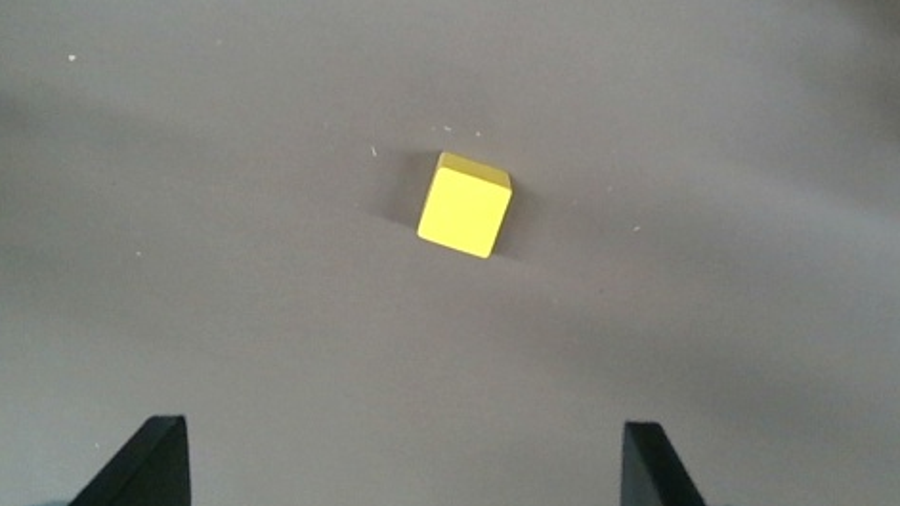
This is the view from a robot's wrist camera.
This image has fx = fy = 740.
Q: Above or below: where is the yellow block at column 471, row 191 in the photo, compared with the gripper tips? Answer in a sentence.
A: In the photo, the yellow block at column 471, row 191 is above the gripper tips.
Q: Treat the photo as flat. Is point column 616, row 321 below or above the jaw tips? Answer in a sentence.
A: Point column 616, row 321 appears above the jaw tips in the photo.
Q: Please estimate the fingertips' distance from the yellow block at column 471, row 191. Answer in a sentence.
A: From the end effector fingertips to the yellow block at column 471, row 191 it is 0.311 metres.
